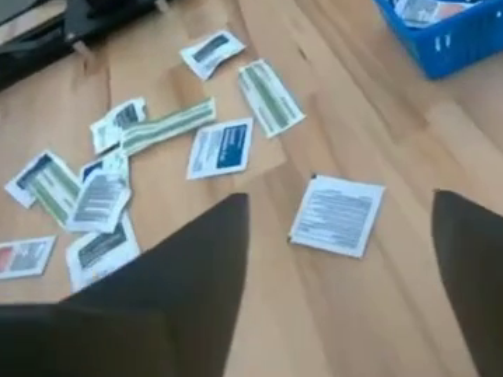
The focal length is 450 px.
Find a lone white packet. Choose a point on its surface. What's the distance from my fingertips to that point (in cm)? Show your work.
Where the fingertips would meet: pixel (345, 209), depth ≈ 10.9 cm
Lone white packet: pixel (335, 215), depth ≈ 28.0 cm
Forward = object depth - fingertip depth = 28.0 - 10.9 = 17.1 cm
Right of the fingertips ≈ 1.0 cm
Down from the fingertips ≈ 3.2 cm
Straight-line distance = sqrt(forward^2 + right^2 + down^2) = sqrt(17.1^2 + 1.0^2 + 3.2^2) = 17.4 cm
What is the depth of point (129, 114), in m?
0.413
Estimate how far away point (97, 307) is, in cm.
5.3
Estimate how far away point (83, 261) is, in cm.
32.2
